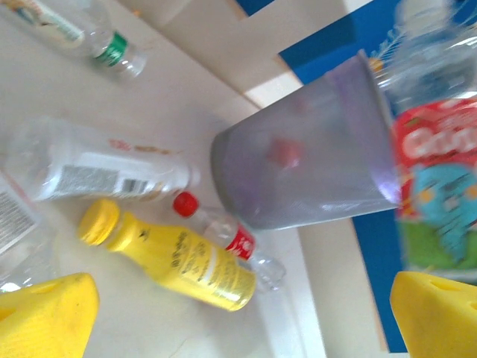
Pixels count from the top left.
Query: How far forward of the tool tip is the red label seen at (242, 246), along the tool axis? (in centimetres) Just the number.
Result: 25.3
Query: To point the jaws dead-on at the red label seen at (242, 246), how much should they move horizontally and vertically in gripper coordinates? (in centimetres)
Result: 0.2 to the right, 18.6 down
